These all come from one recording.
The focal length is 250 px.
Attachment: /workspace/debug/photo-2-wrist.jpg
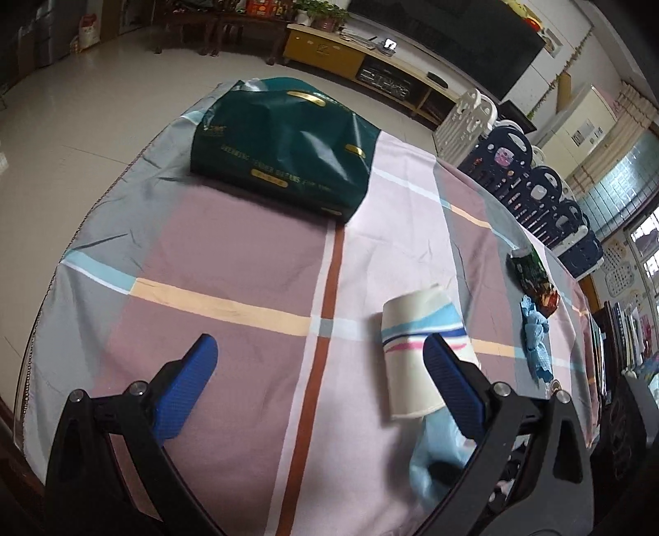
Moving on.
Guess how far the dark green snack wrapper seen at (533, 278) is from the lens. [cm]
approximately 29.1 cm
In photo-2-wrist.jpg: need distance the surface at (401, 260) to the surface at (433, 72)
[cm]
approximately 246.6 cm
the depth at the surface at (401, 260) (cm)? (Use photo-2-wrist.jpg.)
approximately 23.7 cm
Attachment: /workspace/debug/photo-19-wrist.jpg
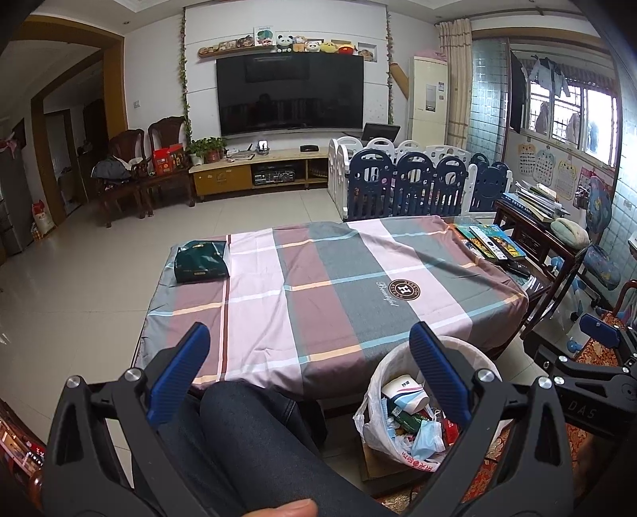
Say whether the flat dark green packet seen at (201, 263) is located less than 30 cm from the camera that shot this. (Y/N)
N
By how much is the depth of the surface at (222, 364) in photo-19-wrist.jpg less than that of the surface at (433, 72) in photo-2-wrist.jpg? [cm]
123.2 cm
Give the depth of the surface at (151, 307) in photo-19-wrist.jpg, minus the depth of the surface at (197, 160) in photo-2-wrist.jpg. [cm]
33.3 cm
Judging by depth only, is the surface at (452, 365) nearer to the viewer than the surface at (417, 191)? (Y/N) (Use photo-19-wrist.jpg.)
Y
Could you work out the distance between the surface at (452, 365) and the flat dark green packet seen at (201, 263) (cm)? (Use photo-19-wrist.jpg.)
approximately 63.1 cm
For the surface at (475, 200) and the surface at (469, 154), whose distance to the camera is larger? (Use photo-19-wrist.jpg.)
the surface at (469, 154)
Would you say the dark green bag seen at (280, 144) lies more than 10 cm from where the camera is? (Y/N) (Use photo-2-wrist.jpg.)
Y
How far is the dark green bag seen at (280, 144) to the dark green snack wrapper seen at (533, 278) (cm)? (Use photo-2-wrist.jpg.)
approximately 40.1 cm
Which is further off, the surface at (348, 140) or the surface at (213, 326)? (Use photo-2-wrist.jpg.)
the surface at (348, 140)
